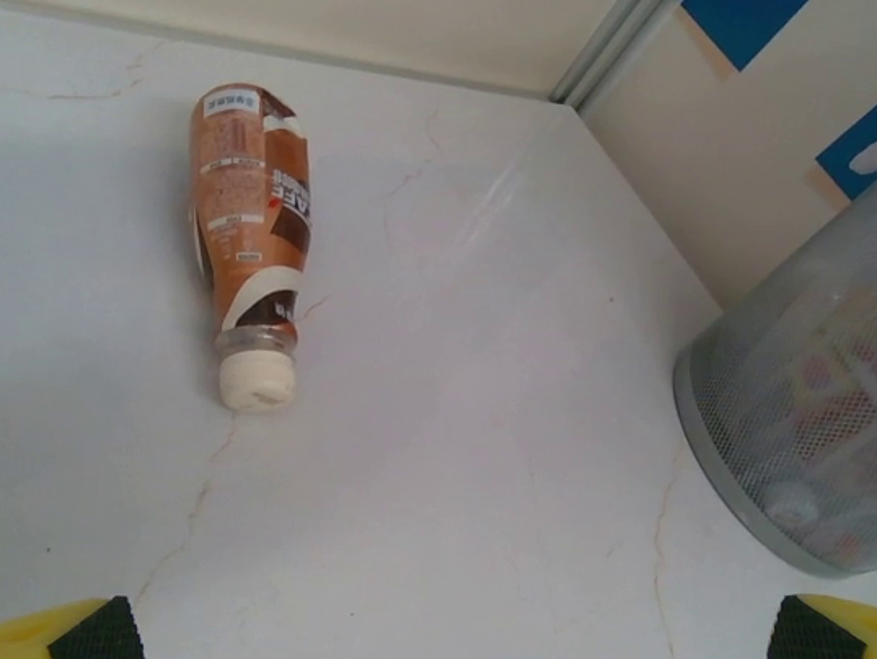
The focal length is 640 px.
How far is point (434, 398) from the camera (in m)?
0.357
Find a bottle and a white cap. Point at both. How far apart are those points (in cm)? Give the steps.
Bottle: pixel (251, 204), depth ≈ 29.3 cm
White cap: pixel (255, 375), depth ≈ 27.4 cm
Gap across the image ≈ 7.9 cm
Depth gap = 29.3 - 27.4 = 1.9 cm
Total distance = √(gap across the image² + depth gap²) = √(7.9² + 1.9²) = 8.1 cm
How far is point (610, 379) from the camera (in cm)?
45.1
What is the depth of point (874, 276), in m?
0.366
